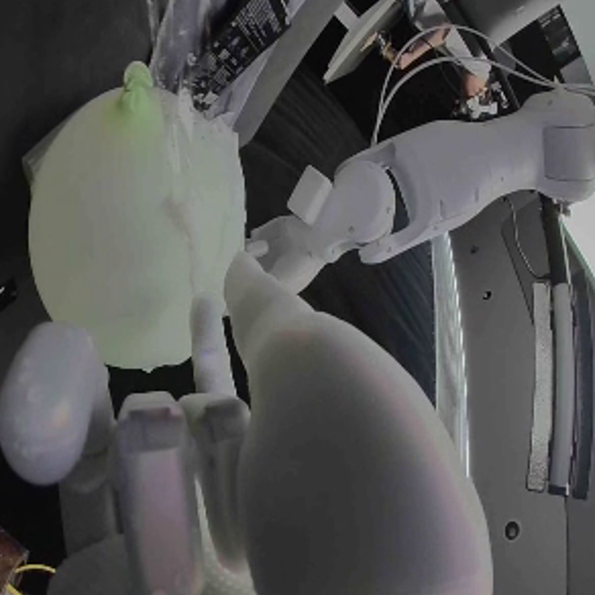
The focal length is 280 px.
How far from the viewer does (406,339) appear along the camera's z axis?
1.40 metres

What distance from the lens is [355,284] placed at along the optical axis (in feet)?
4.22

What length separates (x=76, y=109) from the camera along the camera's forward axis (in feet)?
0.47

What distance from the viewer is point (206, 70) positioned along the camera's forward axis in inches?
10.35

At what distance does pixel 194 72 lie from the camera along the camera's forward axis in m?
0.25

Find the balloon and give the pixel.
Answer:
(135, 227)

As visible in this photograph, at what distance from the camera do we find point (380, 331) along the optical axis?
4.214 ft

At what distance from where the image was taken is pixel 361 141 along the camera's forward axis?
1.89 m

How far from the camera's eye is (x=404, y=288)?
157.6cm
